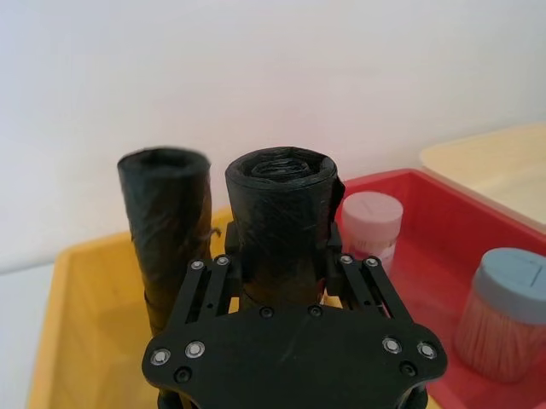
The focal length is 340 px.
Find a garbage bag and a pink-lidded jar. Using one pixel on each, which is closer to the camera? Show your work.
Garbage bag: pixel (285, 191), depth ~ 13.2 cm
Pink-lidded jar: pixel (370, 213), depth ~ 27.8 cm
Compare the depths: 13.2 < 27.8
Closer: garbage bag
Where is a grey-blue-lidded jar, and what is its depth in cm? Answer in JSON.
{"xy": [501, 331], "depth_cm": 21.4}
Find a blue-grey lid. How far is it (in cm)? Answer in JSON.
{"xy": [510, 274], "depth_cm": 21.0}
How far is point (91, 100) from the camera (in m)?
0.31
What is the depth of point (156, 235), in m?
0.18
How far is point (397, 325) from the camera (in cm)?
11.0
